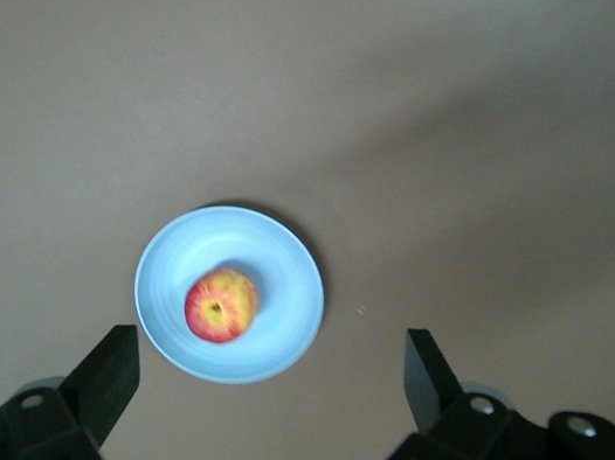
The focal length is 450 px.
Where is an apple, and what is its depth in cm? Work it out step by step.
Location: (221, 305)
Opposite edges: (194, 332), (249, 278)
Size in pixels = √((249 − 194)² + (332 − 278)²) = 77 px
Real size ≈ 7.5 cm
Distance from the camera = focal length × real size ÷ size in pixels = 450 × 7.5 ÷ 77 = 43.8 cm
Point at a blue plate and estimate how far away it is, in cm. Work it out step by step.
Location: (208, 238)
Opposite edges: (136, 294), (323, 294)
Size in pixels = 323 − 136 = 187 px
Real size ≈ 19.9 cm
Distance from the camera = focal length × real size ÷ size in pixels = 450 × 19.9 ÷ 187 = 47.9 cm
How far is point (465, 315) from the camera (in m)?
0.498
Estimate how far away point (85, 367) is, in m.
0.121
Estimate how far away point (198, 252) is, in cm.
49.0
